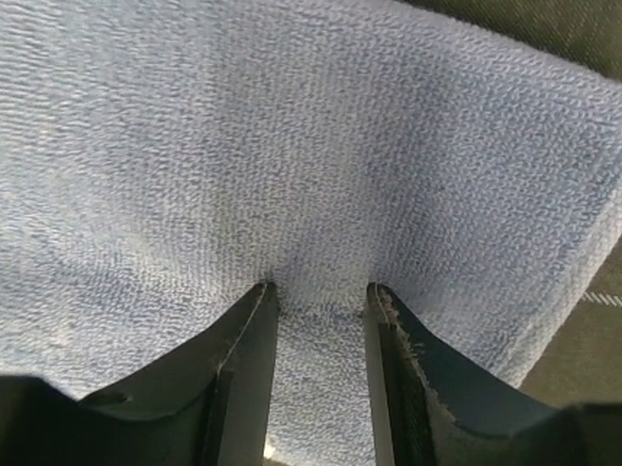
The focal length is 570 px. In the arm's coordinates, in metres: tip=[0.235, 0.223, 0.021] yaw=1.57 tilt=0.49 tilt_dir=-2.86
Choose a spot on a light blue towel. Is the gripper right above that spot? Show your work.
Light blue towel: at (126, 122)
Going straight down, the gripper lands at: (319, 300)
Gap right in the image ≈ -0.043 m
Gap up in the image ≈ 0.047 m
Image right, in the arm's axes = (cos(yaw), sin(yaw)) = (cos(1.57), sin(1.57)) = (0.001, 1.000)
Image up, in the arm's axes = (-sin(yaw), cos(yaw)) = (-1.000, 0.001)
Move = gap right · image right + gap up · image up = -0.043 · (0.001, 1.000) + 0.047 · (-1.000, 0.001) = (-0.047, -0.043) m
New position = tip + move = (0.235, 0.223) + (-0.047, -0.043) = (0.188, 0.180) m
Length of the move = √((-0.047)² + (-0.043)²) = 0.064 m
Lined up (within 0.02 m)? 0.064 ≥ 0.02, so no
